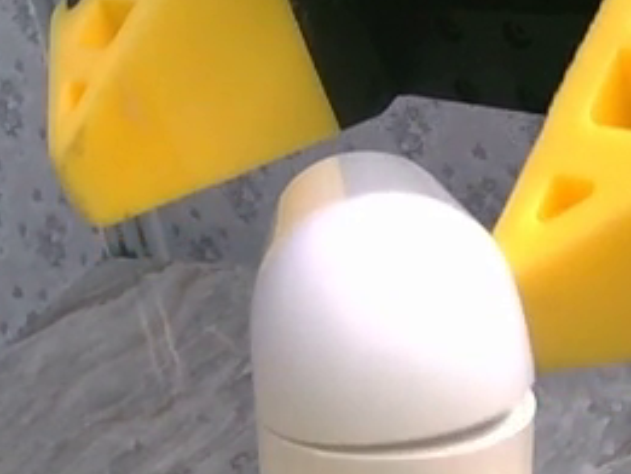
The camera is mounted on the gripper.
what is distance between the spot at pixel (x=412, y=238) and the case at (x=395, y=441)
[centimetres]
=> 1.4
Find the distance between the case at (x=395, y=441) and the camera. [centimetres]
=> 6.4
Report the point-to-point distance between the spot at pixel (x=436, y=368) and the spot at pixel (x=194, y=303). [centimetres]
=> 74.5
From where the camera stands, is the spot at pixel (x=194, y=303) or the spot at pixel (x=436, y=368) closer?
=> spot at pixel (x=436, y=368)
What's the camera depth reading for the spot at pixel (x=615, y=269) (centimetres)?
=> 9.4
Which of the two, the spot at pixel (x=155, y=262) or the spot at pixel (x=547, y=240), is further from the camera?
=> spot at pixel (x=155, y=262)
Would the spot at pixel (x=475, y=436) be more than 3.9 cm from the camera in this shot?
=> Yes
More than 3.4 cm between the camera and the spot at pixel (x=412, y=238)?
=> Yes
